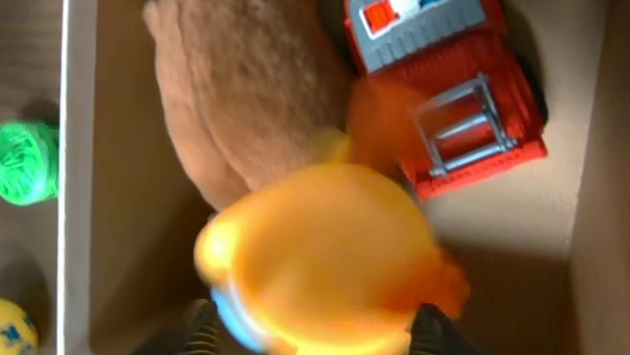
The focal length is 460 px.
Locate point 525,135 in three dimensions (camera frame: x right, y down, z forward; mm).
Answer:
(66, -13, 143)

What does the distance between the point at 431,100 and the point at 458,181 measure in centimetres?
2.8

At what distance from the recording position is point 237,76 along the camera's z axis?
0.145 meters

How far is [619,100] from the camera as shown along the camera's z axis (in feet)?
0.529

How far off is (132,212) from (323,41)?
10.5 cm

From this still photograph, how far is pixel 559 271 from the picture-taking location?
0.661ft

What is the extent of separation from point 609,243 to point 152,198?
0.176 metres

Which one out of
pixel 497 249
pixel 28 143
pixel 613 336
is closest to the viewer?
pixel 613 336

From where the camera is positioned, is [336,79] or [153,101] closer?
[336,79]

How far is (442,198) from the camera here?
215 mm

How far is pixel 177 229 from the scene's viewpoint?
22.0cm

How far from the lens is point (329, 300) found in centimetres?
11.4

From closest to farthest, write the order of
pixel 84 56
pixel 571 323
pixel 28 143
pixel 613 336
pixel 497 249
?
1. pixel 613 336
2. pixel 84 56
3. pixel 571 323
4. pixel 497 249
5. pixel 28 143

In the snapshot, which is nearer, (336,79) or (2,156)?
(336,79)

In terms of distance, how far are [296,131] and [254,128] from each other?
0.014 m

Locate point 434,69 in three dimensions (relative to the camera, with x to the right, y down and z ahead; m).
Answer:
(0.038, -0.034, 0.145)

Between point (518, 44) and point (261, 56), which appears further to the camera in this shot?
point (518, 44)

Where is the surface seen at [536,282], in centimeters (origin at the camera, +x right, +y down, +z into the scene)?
(9.9, 4.7, 20.5)

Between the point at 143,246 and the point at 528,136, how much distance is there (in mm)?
159

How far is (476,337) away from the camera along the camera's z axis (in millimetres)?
216

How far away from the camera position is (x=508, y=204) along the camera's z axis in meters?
0.206

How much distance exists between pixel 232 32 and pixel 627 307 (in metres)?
0.141

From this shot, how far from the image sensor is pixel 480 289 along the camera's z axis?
0.214 metres
